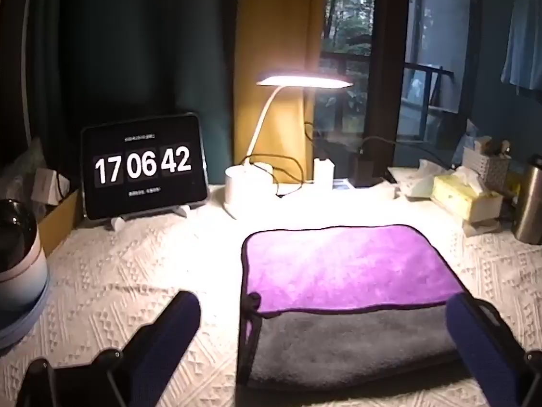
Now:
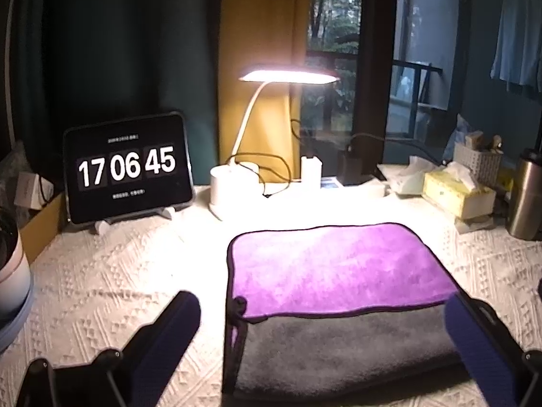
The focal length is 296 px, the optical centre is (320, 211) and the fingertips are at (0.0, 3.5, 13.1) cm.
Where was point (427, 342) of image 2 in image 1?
[433, 339]
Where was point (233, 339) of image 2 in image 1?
[248, 333]
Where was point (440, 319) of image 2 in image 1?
[443, 319]
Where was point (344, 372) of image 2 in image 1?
[353, 365]
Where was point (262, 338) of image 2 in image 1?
[275, 331]
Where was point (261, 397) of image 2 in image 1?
[274, 387]
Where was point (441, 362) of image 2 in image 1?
[447, 358]
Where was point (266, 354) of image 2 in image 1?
[279, 347]
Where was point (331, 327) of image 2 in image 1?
[341, 323]
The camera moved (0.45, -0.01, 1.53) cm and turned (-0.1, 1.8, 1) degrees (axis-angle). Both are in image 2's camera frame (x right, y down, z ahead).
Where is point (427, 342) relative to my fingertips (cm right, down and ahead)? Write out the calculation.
Same point in image 1: (433, 339)
Lens distortion: too large to triangulate
Depth by eye ≈ 26.0 cm
Right of the camera ≈ 10.7 cm
Down from the camera ≈ 13.1 cm
From the fingertips = (right, down, depth) - fingertips = (10.7, 13.1, 26.0) - (0.0, 3.5, 13.1) = (10.7, 9.6, 12.9) cm
Between the fingers? no
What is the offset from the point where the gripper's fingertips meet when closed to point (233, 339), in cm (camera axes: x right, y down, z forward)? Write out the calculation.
Same point in image 1: (248, 333)
Lens distortion: too large to triangulate
Depth by eye ≈ 25.9 cm
Right of the camera ≈ -8.4 cm
Down from the camera ≈ 12.5 cm
From the fingertips = (right, down, depth) - fingertips = (-8.4, 12.5, 25.9) - (0.0, 3.5, 13.1) = (-8.4, 9.0, 12.8) cm
Between the fingers? no
